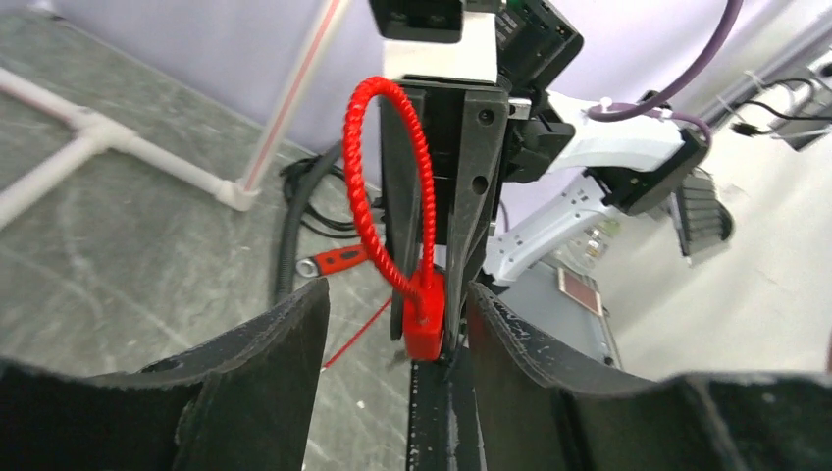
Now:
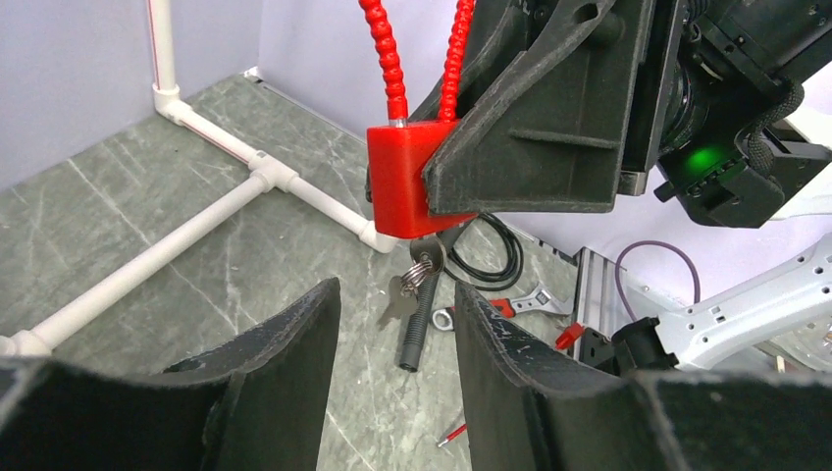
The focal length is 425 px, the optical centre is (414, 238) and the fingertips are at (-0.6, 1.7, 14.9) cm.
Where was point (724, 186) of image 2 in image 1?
[512, 161]
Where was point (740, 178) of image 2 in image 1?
[521, 154]
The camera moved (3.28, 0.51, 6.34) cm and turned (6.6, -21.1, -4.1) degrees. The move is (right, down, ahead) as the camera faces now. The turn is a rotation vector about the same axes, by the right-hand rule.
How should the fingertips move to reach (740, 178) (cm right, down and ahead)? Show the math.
In image 1: (521, 154)
Lens distortion: too large to triangulate
Depth ~ 22.0 cm
Right of the camera ~ 17.1 cm
Down from the camera ~ -3.2 cm
Offset = (right, down, depth) - fingertips = (17.1, -3.2, 22.0) - (-0.6, 1.7, 14.9) = (17.7, -4.9, 7.1) cm
If I closed now, would that point be between the fingertips? no
